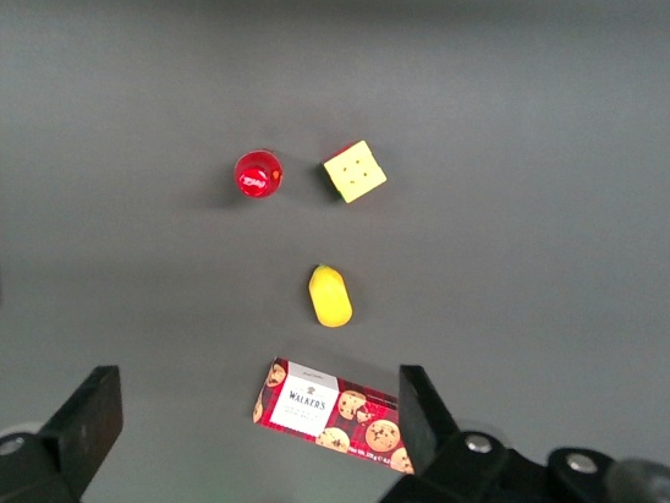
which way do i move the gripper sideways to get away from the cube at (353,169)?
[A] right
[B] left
B

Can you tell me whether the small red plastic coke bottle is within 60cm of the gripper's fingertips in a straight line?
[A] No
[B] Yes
B

